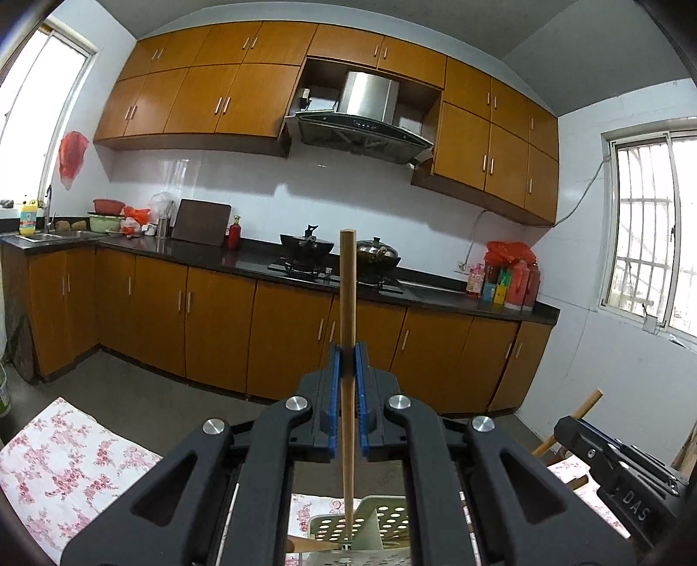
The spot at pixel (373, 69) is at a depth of 125.7 cm.
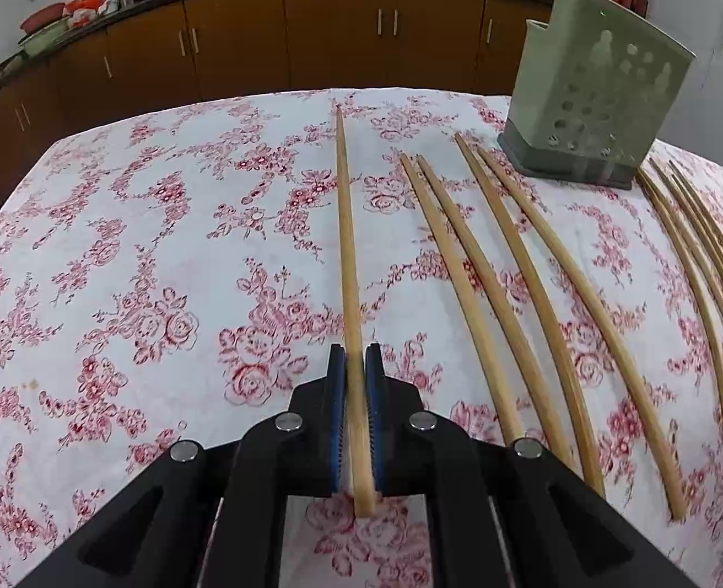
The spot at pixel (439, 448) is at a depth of 6.7 cm.
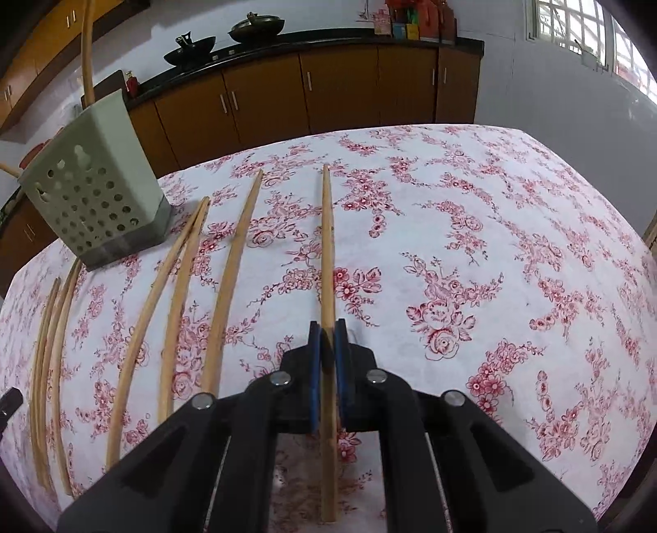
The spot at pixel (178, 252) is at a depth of 18.2 cm.
